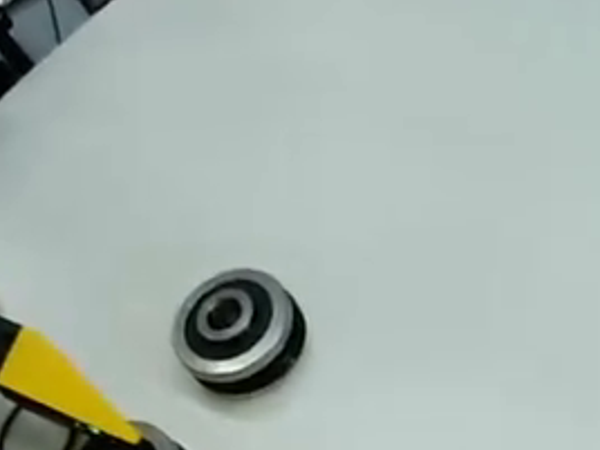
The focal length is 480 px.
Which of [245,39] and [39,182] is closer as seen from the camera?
[39,182]

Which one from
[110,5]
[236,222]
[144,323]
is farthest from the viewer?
[110,5]

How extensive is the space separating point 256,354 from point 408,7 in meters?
0.27

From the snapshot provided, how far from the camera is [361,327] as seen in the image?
157 mm

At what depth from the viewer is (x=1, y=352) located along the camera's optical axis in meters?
0.11

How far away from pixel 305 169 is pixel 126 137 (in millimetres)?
146

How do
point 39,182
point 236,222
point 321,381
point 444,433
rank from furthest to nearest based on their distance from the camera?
1. point 39,182
2. point 236,222
3. point 321,381
4. point 444,433

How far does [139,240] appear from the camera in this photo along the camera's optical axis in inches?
8.69

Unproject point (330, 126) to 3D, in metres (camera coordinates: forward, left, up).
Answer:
(0.238, -0.017, 0.049)

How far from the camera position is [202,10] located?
1.444 feet

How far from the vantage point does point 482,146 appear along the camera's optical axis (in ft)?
0.65

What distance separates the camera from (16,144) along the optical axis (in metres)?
0.38

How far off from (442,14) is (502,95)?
0.334 feet

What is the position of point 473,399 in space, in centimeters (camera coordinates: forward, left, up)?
(12.9, -5.5, -4.9)

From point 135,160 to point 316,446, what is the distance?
208 mm

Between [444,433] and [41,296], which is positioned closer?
[444,433]

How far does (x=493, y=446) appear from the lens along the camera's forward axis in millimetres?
118

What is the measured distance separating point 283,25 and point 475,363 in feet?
0.95

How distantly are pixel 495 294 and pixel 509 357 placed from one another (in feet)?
0.07

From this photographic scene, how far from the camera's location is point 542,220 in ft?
0.54

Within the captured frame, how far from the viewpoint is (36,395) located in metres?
0.11

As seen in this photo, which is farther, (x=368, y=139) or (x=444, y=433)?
(x=368, y=139)

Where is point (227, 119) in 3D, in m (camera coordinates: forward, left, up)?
(0.272, 0.040, 0.062)
